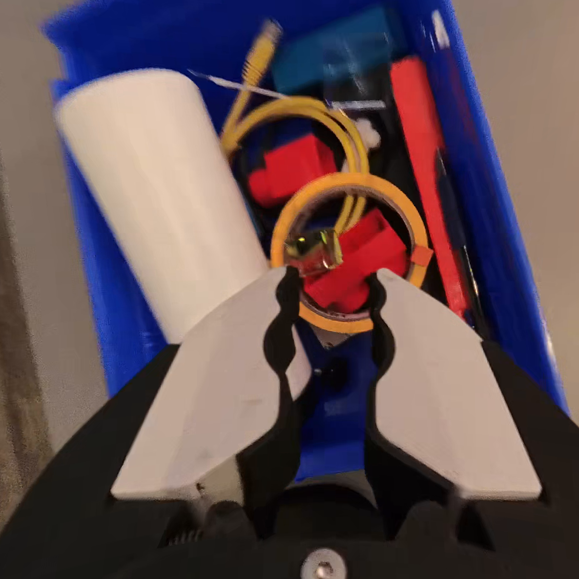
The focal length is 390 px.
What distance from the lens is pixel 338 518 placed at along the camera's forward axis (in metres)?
0.255

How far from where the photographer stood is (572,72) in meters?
0.227

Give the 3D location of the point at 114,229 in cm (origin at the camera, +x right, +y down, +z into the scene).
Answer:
(-8.7, -3.0, 21.6)

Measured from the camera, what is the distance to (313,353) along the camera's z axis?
28.0 cm

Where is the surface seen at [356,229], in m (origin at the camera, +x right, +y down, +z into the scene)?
(0.044, -0.037, 0.248)

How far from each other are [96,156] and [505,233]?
18.9cm

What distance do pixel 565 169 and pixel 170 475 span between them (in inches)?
10.62

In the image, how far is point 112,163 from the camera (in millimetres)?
200

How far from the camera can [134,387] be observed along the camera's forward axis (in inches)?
3.34

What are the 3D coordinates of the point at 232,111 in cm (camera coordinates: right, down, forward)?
(-4.1, -13.8, 31.8)

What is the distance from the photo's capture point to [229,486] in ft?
0.216

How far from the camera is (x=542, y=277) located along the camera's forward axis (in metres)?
0.228

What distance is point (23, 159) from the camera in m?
0.402

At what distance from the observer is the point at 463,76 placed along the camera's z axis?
15.9cm
